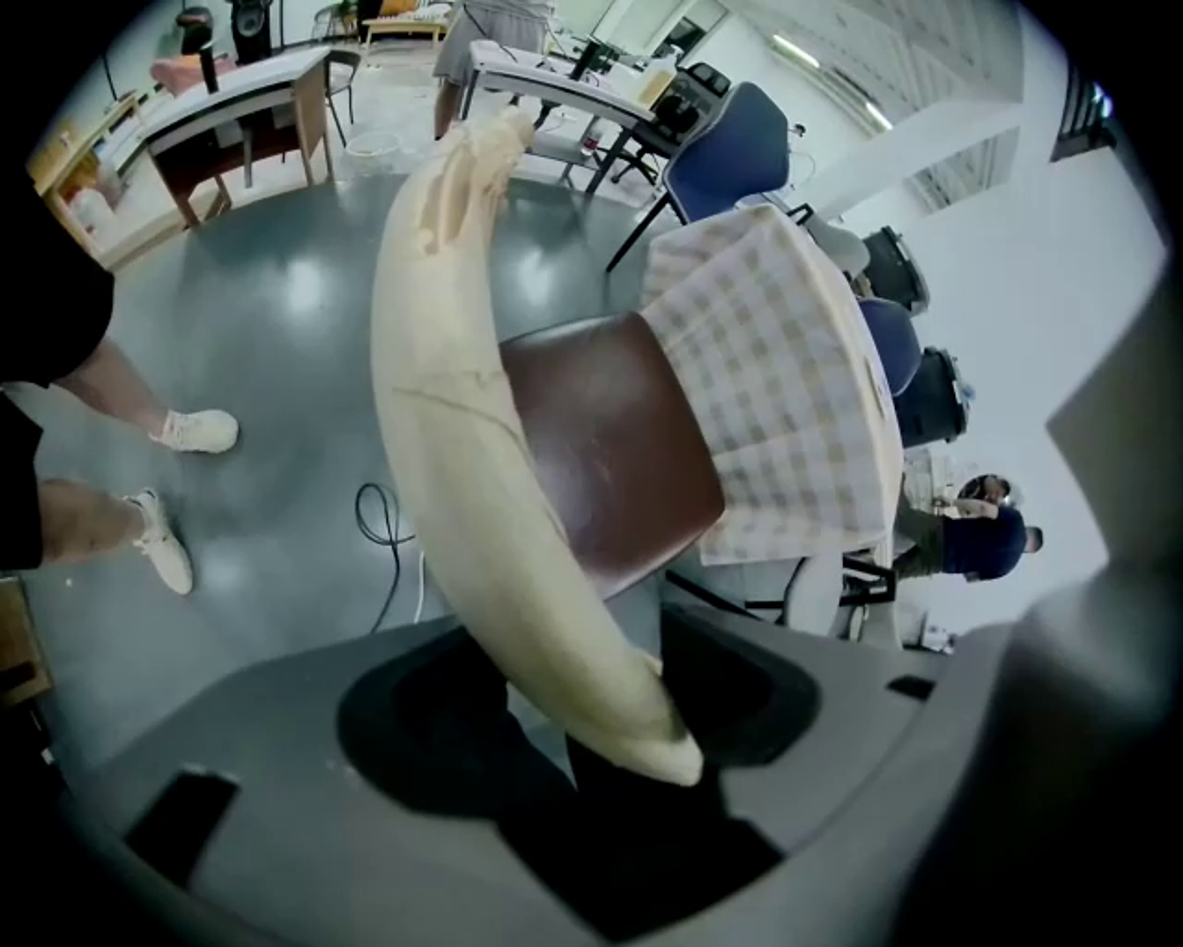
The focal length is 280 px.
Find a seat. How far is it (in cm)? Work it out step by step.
Position in the image: (625, 472)
Endpoints: (563, 325), (666, 561)
Apparent size = sqrt((666 - 563)**2 + (561 - 325)**2) = 257 px
True size ~ 37.3 cm
Depth = focal length * true size / apparent size = 280 * 37.3 / 257 = 40.6 cm
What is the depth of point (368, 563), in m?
0.545
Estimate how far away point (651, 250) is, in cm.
49.3
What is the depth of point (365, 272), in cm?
58.6
